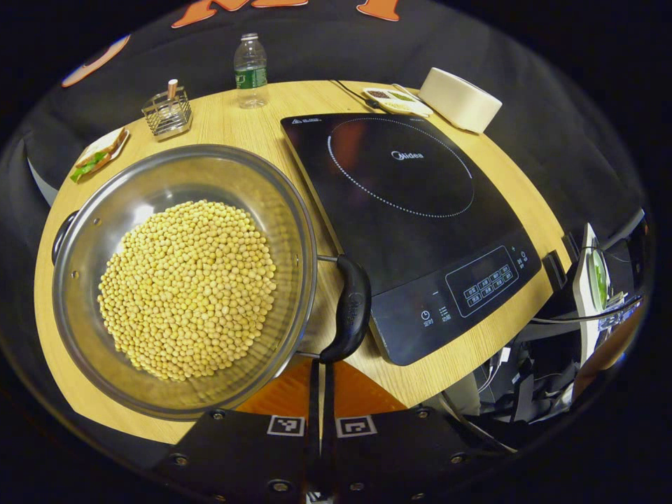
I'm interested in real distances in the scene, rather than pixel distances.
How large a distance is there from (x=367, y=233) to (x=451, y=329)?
11.5cm

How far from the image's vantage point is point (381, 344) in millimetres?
148

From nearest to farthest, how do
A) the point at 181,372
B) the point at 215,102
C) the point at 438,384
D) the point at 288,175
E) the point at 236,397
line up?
the point at 236,397
the point at 181,372
the point at 438,384
the point at 288,175
the point at 215,102

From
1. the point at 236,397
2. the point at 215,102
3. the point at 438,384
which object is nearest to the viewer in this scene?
the point at 236,397

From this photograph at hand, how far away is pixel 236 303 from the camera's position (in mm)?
169

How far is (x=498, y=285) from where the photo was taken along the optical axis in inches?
6.99

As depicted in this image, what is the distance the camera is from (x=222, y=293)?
0.170 m

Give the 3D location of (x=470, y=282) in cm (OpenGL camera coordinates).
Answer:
(12.1, -3.0, -17.4)

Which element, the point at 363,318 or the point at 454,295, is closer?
the point at 363,318

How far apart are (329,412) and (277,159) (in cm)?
30.6

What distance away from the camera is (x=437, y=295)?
166 mm

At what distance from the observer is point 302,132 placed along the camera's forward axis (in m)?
0.230

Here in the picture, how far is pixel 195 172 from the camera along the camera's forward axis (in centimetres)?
18.1

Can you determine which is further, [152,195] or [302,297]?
[152,195]

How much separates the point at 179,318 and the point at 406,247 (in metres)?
0.205

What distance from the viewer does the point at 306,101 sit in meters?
0.372

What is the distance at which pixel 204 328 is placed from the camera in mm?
153

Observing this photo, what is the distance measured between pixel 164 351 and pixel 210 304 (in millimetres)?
69

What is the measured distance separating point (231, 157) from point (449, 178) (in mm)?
236

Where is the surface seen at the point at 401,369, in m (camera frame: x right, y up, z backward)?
(0.064, -0.123, -0.175)

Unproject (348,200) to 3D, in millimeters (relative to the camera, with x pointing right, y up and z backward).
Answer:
(11, 51, -192)

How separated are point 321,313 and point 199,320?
0.354 ft

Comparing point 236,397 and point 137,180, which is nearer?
point 236,397
